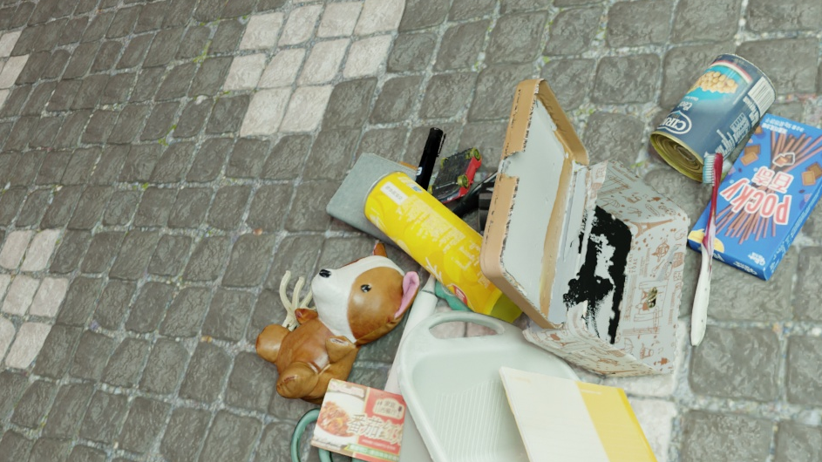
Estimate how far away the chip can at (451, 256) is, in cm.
86.8
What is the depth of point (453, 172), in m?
0.94
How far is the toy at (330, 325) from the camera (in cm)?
91.6
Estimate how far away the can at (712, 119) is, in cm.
81.6
